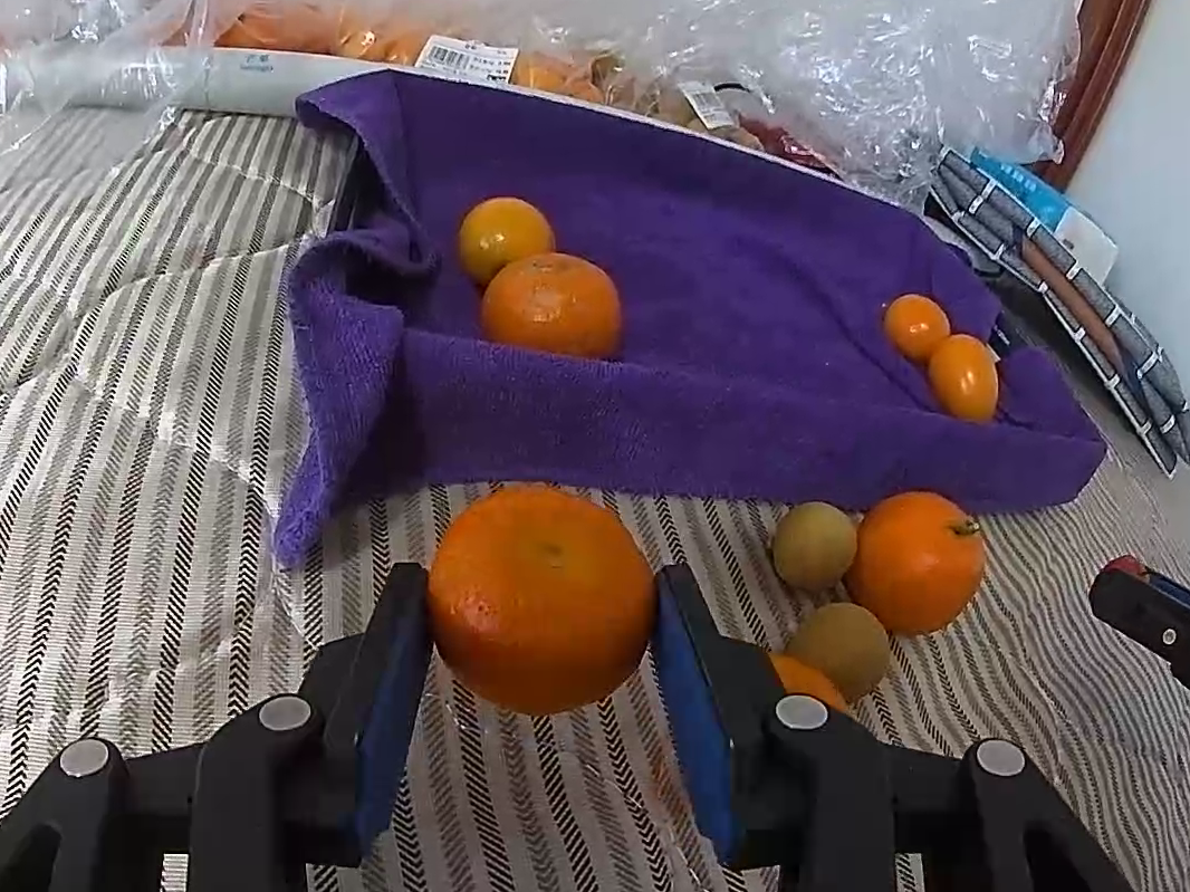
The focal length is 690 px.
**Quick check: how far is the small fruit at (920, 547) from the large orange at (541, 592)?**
4.7 in

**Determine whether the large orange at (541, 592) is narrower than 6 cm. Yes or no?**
Yes

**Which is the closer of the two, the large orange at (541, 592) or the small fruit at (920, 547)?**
The large orange

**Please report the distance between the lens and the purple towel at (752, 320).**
10.8 in

